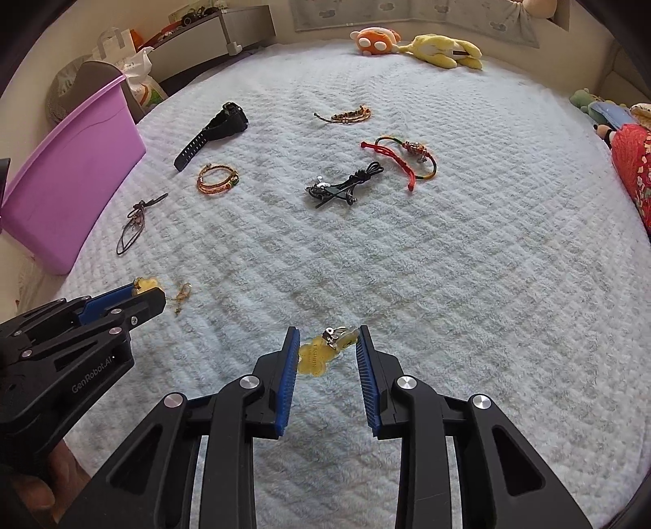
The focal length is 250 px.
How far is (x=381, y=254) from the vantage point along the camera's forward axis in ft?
0.586

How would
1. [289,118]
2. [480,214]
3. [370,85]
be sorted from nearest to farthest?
[480,214] < [289,118] < [370,85]

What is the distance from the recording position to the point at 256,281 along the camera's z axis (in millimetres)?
181

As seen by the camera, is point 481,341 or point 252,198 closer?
point 481,341

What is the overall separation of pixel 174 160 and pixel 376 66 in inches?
19.92

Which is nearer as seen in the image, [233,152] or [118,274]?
[118,274]

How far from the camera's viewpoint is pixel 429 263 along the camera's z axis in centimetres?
17.1

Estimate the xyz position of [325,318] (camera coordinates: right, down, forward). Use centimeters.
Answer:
(-0.1, 2.7, 16.1)

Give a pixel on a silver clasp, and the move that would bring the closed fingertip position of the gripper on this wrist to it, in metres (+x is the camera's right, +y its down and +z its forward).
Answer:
(331, 334), offset (0.001, -0.009, -0.009)

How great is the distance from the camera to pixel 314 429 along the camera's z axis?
0.128m

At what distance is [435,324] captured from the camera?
0.150 metres

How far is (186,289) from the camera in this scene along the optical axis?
186 millimetres

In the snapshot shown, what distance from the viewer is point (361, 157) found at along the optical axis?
0.232 metres

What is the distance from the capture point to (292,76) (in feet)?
1.435

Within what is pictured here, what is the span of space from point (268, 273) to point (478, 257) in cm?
16.2

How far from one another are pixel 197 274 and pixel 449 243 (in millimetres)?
206

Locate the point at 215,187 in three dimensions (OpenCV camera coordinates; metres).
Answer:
(-0.124, -0.100, 0.247)

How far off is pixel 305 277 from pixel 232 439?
134 mm
